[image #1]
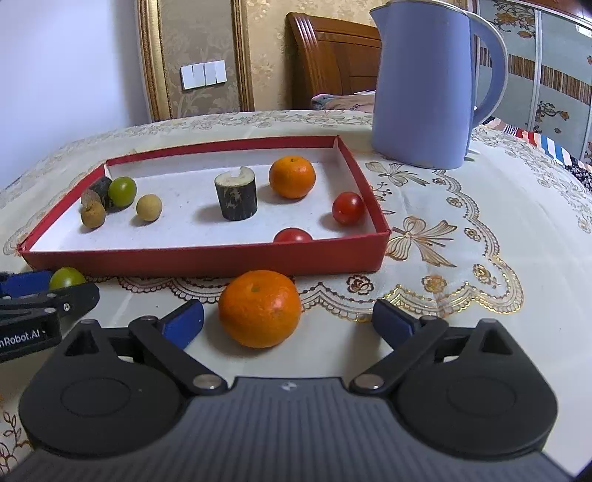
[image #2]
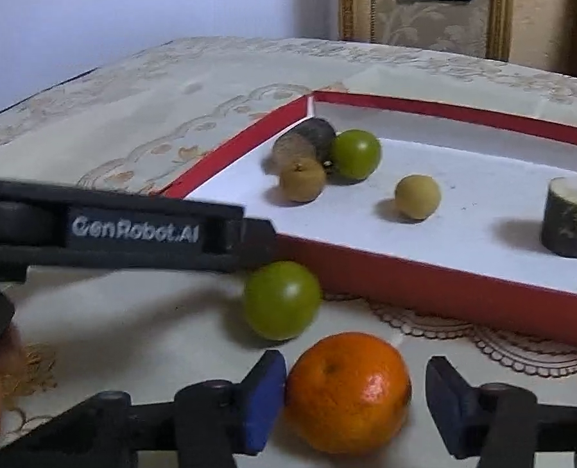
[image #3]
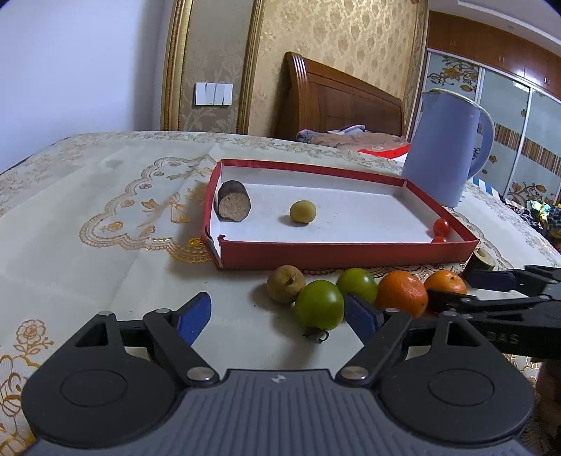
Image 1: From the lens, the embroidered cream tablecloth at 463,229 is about 8 in away.
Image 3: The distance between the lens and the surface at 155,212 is 11 in.
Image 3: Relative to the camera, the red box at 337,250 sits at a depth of 8 in.
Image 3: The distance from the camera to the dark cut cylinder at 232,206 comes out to 10 in.
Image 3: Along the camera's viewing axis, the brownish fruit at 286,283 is 7 in out.
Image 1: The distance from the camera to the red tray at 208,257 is 7 in.
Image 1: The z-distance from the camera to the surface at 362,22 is 47 in.
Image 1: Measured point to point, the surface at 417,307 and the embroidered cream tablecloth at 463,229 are 4 in apart.
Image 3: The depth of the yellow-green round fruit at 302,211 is 11 in.
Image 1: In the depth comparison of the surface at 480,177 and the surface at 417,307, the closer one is the surface at 417,307.
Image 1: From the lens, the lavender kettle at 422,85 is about 11 in away.
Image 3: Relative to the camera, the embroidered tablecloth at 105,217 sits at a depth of 10 in.
